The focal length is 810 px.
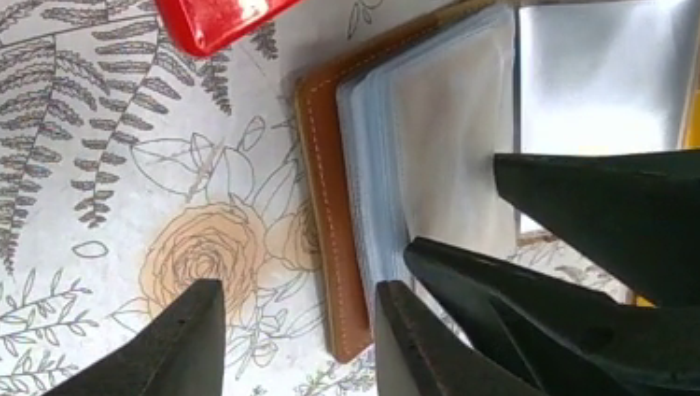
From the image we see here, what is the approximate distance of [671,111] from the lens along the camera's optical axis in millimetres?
298

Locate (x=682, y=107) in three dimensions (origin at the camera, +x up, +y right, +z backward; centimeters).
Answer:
(3.3, 12.2, -29.9)

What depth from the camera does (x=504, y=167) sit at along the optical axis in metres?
0.259

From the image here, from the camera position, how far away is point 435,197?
257mm

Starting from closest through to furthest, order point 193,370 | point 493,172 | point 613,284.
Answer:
point 193,370 < point 493,172 < point 613,284

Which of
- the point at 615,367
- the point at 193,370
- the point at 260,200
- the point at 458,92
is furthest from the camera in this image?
the point at 458,92

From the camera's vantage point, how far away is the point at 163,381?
9.3 centimetres

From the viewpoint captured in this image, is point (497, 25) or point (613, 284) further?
point (613, 284)

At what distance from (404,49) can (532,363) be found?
0.312ft

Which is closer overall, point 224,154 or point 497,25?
point 224,154

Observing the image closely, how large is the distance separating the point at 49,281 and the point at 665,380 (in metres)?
0.140

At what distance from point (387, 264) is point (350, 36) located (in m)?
0.071

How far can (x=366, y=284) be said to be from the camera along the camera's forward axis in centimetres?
25.0

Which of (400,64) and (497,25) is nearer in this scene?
(400,64)

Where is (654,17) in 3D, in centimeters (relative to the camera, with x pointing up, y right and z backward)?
(6.1, 10.3, -27.6)

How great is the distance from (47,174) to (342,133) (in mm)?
84

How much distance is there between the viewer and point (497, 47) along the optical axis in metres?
0.257

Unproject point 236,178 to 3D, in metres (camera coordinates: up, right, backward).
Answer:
(0.005, -0.031, -0.220)

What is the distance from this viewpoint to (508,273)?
8.42 inches

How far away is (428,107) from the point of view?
0.242 meters

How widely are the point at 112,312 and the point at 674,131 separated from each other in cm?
21.4

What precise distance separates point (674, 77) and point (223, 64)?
17.1cm

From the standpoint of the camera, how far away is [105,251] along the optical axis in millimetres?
201
